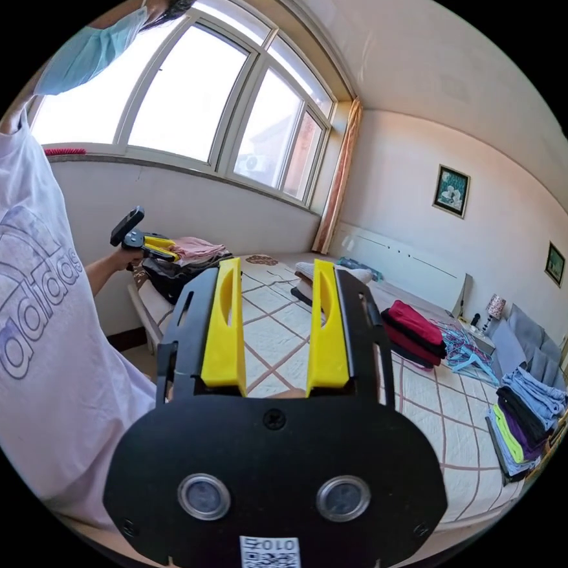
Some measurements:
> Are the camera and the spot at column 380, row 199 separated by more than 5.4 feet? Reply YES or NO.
YES
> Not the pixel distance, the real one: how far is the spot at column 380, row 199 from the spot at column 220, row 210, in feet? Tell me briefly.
Just about 7.2 feet.
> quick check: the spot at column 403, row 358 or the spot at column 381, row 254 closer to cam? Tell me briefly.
The spot at column 403, row 358 is closest.
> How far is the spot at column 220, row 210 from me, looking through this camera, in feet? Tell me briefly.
The camera is 3.9 feet from the spot at column 220, row 210.
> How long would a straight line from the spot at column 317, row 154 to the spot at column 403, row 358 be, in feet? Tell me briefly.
About 8.7 feet, straight-line.
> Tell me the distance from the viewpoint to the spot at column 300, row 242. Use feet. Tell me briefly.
It's about 7.4 feet away.
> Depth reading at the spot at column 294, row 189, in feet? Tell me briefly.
Roughly 7.2 feet.
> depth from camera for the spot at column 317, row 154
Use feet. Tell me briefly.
It's about 7.1 feet away.
